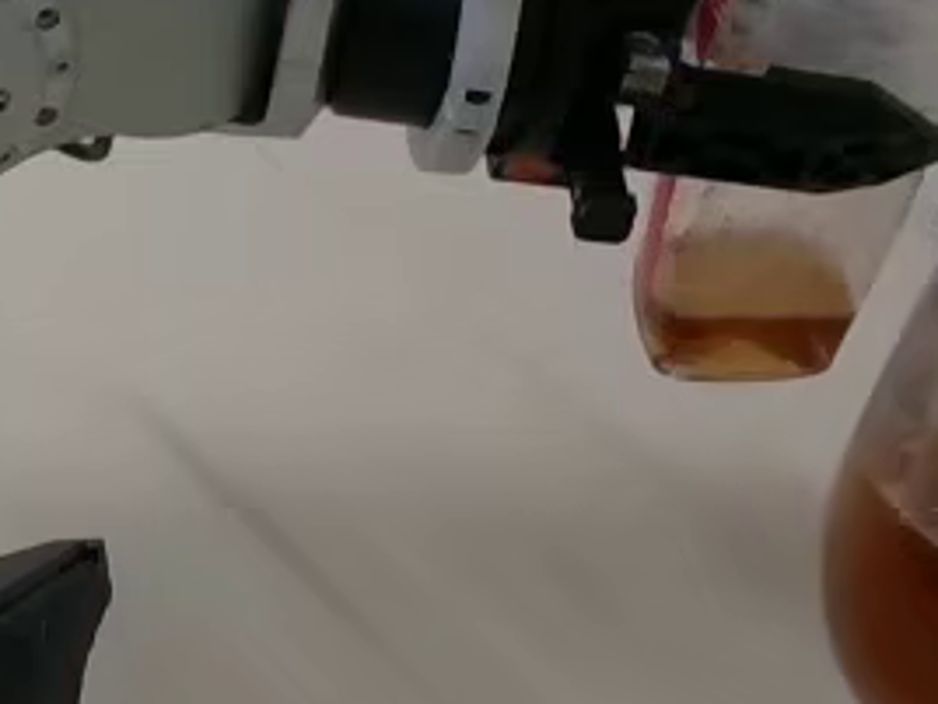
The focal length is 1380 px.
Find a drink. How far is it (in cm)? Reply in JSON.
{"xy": [743, 309], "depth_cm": 33.3}
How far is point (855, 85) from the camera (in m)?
0.276
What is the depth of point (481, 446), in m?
0.431
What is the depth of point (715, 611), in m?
0.376
